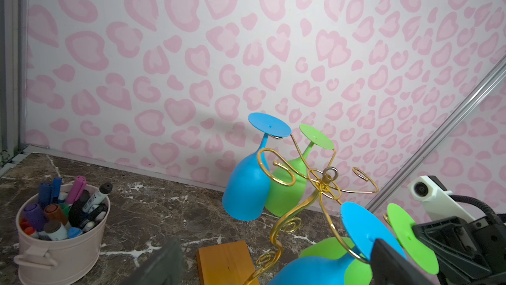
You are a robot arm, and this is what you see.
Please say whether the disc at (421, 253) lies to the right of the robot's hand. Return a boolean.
True

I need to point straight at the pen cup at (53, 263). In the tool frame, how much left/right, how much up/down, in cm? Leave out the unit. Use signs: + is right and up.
-30.0, -17.6

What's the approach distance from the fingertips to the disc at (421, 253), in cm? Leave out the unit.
7.9

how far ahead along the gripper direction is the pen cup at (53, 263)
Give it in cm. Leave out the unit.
10.3

